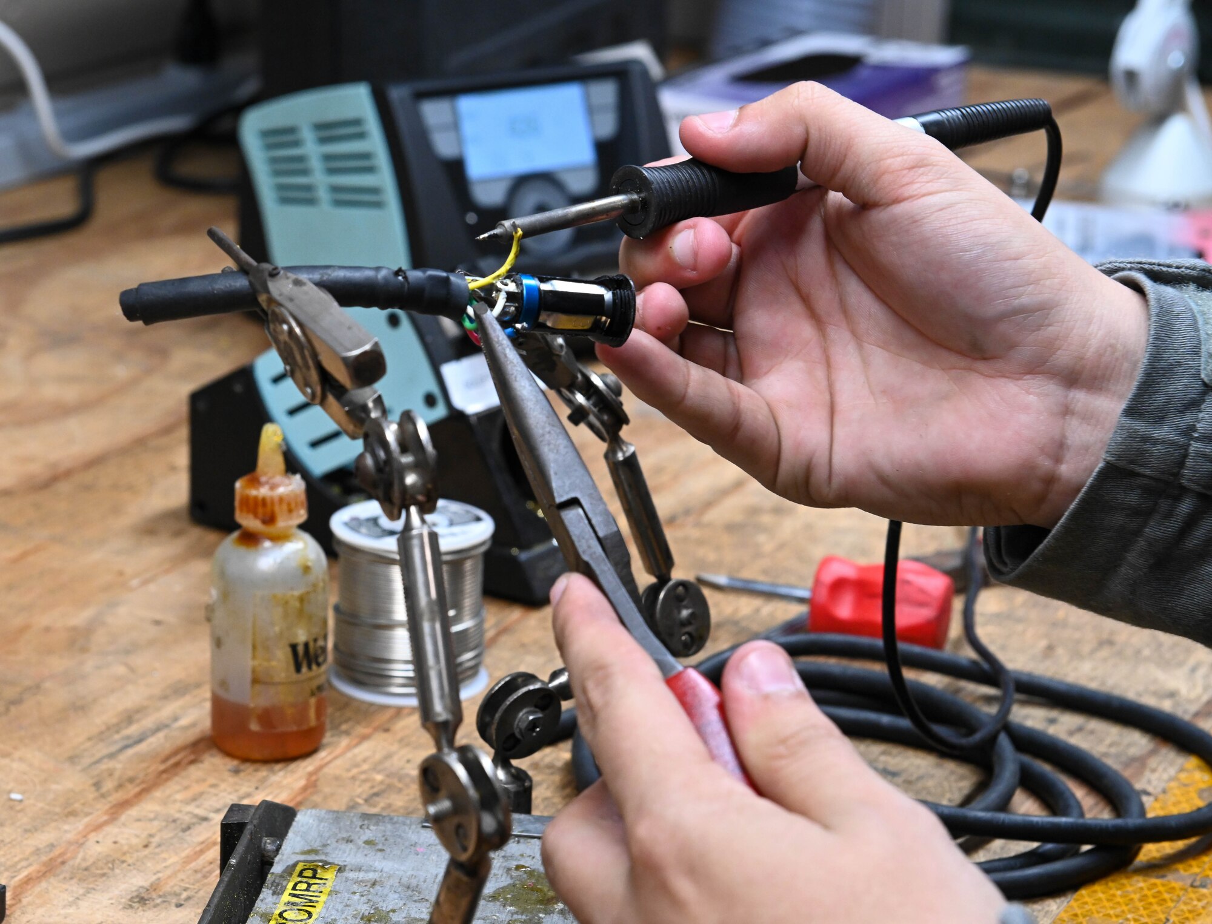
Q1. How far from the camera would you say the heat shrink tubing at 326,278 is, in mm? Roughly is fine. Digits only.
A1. 601

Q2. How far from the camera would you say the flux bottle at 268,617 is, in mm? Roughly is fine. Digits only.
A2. 763

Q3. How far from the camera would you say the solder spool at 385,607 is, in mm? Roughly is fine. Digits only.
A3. 814

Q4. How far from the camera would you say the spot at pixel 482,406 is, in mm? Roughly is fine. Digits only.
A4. 917

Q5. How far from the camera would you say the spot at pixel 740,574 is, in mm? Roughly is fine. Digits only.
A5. 950

